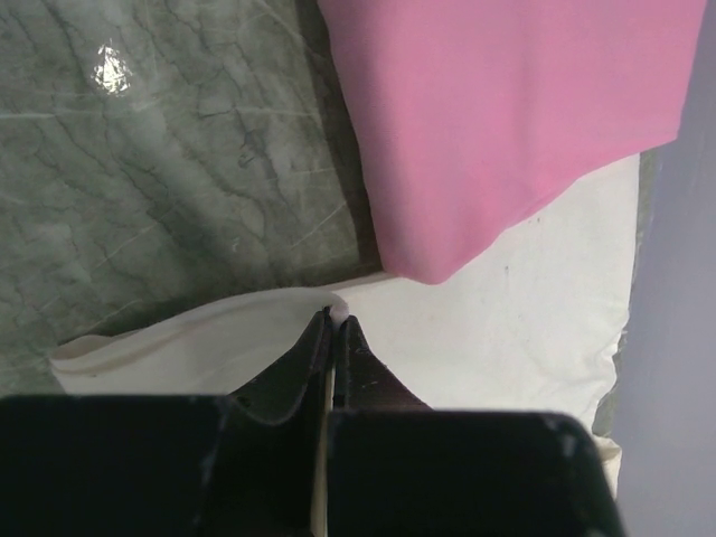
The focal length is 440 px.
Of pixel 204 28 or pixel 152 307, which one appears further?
pixel 152 307

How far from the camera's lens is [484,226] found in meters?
0.181

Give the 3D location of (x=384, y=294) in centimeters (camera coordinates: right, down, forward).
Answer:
(1.4, 1.2, 22.0)

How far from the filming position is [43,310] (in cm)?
14.1

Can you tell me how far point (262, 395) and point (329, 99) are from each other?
12.2 centimetres

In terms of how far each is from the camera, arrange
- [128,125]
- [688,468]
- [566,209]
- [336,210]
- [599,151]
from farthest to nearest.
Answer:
[688,468], [566,209], [599,151], [336,210], [128,125]

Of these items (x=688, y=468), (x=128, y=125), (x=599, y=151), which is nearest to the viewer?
(x=128, y=125)

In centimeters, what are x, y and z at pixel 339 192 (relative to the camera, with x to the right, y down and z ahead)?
(-0.7, -3.3, 18.4)

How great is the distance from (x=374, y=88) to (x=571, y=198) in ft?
0.596

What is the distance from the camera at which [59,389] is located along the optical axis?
154 mm

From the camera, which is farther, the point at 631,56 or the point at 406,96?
the point at 631,56

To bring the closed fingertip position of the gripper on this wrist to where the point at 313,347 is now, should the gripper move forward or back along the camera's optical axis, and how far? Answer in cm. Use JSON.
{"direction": "back", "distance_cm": 4.0}

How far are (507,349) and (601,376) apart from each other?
0.154 meters

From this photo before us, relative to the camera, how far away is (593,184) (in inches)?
10.54

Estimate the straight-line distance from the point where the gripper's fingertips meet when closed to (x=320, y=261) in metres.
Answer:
0.050

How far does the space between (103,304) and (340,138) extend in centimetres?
10.6

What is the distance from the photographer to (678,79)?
22.0 cm

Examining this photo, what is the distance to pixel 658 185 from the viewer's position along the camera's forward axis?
1.085 feet

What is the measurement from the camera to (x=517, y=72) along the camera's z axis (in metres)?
0.167

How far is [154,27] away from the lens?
0.127m

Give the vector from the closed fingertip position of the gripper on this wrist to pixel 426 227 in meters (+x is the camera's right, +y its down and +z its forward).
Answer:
(0.032, -0.034, 0.013)

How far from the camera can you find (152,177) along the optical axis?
14.3 cm

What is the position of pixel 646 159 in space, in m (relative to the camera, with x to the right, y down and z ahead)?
(0.206, -0.080, 0.309)

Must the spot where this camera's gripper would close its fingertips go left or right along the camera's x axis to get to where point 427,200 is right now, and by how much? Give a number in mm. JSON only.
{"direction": "right", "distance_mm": 32}

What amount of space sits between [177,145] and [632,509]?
71.7 cm

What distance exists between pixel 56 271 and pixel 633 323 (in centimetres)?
46.1

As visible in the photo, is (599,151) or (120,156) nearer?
(120,156)
